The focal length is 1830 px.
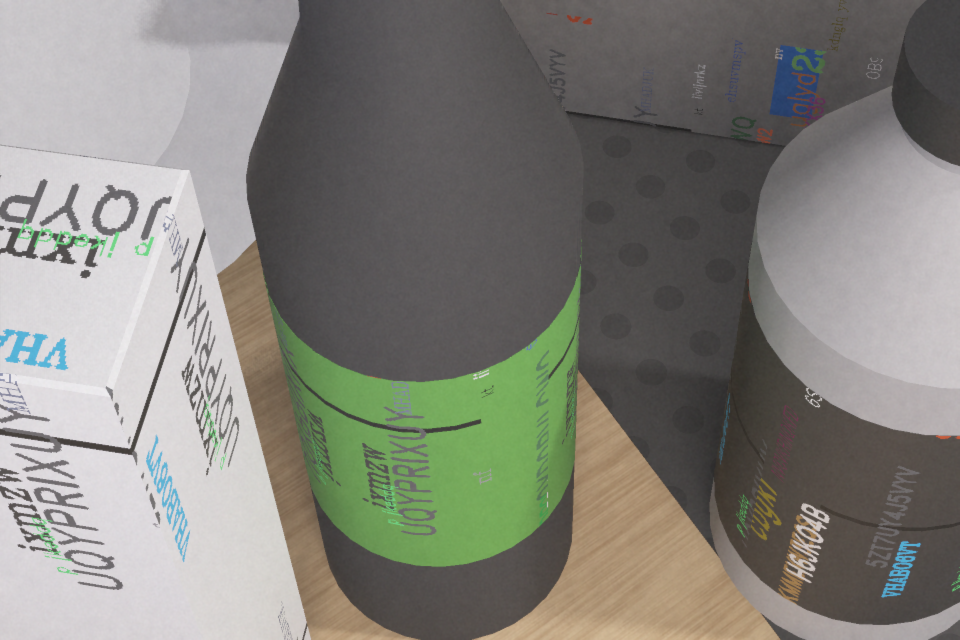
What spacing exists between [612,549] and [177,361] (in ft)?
0.603

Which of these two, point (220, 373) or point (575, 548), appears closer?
point (220, 373)

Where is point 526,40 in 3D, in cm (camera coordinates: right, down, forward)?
(1.2, -7.4, 48.6)

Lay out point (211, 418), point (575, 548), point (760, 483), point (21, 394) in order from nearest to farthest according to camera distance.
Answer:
point (21, 394), point (211, 418), point (760, 483), point (575, 548)

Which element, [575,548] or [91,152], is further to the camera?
[91,152]

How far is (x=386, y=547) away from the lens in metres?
0.387

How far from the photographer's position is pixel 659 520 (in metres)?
0.439

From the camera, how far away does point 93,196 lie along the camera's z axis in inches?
10.40

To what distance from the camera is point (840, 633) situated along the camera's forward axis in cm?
41.2

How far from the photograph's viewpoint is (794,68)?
47.3cm

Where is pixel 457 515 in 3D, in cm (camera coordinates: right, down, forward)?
(-0.5, 4.0, 37.1)

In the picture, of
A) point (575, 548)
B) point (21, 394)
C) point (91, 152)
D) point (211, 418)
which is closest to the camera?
point (21, 394)

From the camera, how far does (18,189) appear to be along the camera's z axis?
265mm

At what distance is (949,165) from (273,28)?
0.836 ft

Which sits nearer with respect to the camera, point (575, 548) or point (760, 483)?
point (760, 483)

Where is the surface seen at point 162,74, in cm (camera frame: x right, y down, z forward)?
(-8.9, -6.9, 51.6)

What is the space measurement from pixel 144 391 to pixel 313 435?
106 mm

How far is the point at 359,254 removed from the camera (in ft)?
0.993

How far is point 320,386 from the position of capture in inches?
13.45

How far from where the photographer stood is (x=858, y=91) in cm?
47.5

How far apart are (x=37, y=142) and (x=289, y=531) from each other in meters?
0.140

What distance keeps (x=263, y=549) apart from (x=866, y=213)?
0.423 ft

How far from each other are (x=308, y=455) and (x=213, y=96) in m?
0.159
